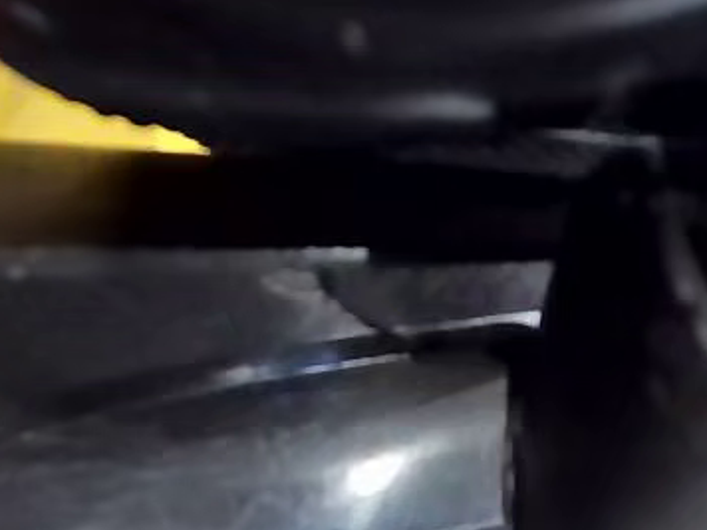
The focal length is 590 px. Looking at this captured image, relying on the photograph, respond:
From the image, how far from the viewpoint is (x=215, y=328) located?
66 millimetres

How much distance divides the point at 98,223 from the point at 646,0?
0.051 meters

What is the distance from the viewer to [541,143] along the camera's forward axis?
64 millimetres

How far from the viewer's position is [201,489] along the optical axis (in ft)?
0.237

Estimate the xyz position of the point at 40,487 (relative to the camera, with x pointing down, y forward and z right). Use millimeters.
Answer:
(23, 67, -32)

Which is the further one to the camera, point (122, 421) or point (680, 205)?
point (122, 421)

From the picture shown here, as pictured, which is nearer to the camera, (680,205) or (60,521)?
(680,205)

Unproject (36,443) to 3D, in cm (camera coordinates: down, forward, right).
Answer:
(1.8, 6.5, -3.2)

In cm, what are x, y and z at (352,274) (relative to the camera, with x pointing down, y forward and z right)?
(0.1, 6.6, 0.0)

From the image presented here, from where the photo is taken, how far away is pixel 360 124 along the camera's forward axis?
5.4cm

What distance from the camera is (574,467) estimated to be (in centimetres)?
5.9

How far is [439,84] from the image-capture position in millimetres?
49

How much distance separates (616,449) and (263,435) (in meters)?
0.041

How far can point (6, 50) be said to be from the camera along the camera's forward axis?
0.053 meters

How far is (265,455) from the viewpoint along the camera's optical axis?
0.242 feet

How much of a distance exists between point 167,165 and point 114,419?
1.10 inches

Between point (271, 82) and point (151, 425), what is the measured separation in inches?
1.56

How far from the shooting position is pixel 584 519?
2.39 inches

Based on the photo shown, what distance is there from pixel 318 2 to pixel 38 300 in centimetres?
3.7

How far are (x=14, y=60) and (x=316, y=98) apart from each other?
0.024 metres
